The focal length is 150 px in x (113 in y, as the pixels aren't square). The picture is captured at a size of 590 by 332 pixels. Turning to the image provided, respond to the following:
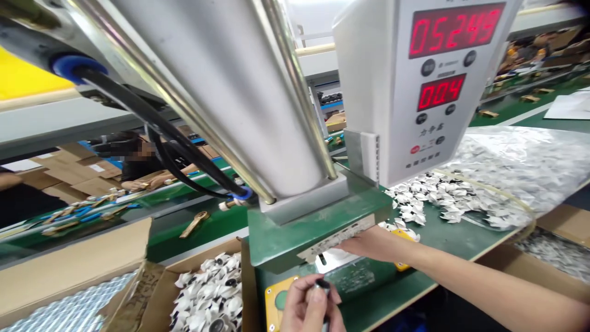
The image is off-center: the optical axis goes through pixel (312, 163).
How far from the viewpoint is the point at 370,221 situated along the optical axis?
0.123 m

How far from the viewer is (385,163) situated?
0.116 metres

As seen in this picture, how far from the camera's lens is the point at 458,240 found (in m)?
0.308

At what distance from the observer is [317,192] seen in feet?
0.387

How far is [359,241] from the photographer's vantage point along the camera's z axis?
0.648ft

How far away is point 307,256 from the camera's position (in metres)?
0.109

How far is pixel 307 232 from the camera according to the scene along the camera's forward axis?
10.9 centimetres

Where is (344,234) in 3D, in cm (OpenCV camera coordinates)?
(2.6, 7.6, 11.8)

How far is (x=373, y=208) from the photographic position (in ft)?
0.385

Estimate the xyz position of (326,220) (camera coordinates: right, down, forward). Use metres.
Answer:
(0.012, 0.060, 0.115)

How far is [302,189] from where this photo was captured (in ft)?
0.393
